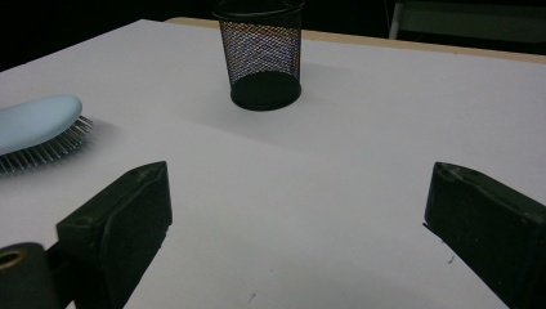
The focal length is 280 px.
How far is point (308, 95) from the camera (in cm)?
32.1
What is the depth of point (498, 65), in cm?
34.4
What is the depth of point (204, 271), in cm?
17.5
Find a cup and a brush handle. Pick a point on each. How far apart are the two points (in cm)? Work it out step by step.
Cup: pixel (260, 23), depth ≈ 24.4 cm
Brush handle: pixel (36, 119), depth ≈ 25.1 cm
Gap in the image plane ≈ 21.9 cm
Depth gap = 25.1 - 24.4 = 0.7 cm
Distance = √(gap in the image plane² + depth gap²) = √(21.9² + 0.7²) = 21.9 cm
